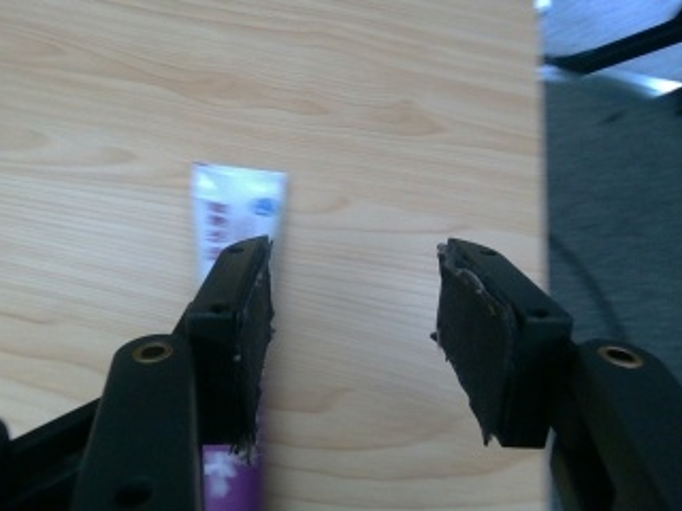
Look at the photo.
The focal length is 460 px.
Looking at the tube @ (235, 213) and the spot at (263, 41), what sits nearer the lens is the tube @ (235, 213).
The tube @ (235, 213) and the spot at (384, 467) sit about 13.2 cm from each other.
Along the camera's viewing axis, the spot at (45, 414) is 18.5 cm out.
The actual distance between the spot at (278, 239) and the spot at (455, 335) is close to 14.8 cm.
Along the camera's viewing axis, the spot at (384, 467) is 19.7 cm out.
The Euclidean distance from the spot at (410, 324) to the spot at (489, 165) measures 11.0 cm.
